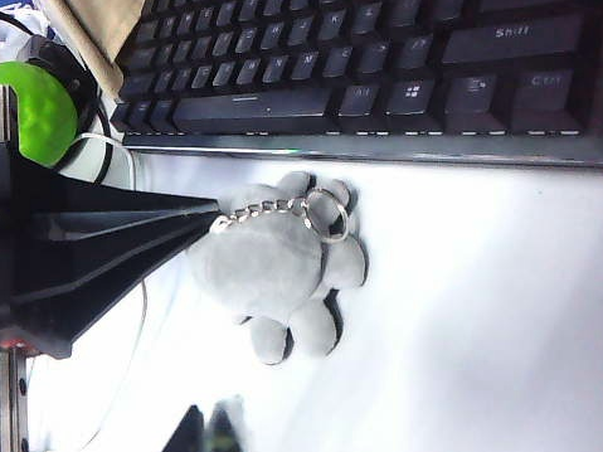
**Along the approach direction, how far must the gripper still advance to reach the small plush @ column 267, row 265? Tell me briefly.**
About 0.117 meters along the axis.

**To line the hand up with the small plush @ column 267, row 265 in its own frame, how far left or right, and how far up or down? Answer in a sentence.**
You'd move 0.010 meters right and 0.065 meters down.

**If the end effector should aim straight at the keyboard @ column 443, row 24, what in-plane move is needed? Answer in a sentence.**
Adjust 0.075 meters right and 0.021 meters up.

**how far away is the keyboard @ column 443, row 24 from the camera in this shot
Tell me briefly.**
0.217 meters from the camera.

